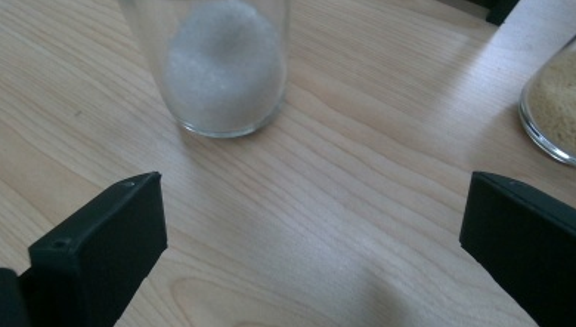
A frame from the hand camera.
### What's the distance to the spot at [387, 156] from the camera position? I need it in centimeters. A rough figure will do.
16 cm

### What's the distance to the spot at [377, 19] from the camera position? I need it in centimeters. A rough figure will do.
21 cm

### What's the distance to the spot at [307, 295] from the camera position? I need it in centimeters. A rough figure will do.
13 cm

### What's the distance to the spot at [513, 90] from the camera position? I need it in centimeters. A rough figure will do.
18 cm

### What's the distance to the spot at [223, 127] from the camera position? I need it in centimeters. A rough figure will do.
15 cm

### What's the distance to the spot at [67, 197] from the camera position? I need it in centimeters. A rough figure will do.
14 cm

